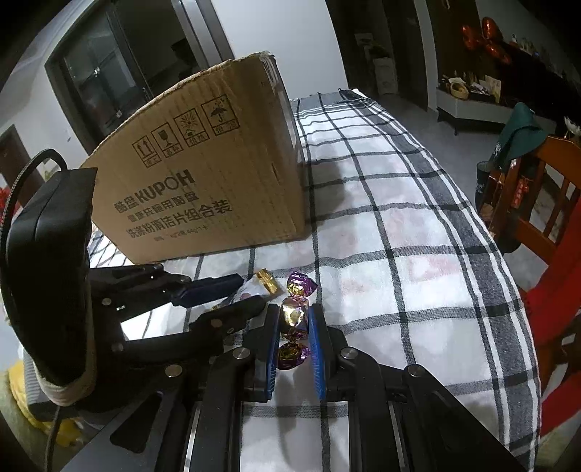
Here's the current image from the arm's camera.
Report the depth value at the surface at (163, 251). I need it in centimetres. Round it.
It's 22cm away.

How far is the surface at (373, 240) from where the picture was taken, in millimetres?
Roughly 176mm.

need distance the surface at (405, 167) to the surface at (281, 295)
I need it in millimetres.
approx 197mm

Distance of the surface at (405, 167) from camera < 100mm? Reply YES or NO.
NO.

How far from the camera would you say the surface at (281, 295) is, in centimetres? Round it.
17cm, roughly.

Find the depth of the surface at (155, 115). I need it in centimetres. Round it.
The depth is 10cm.

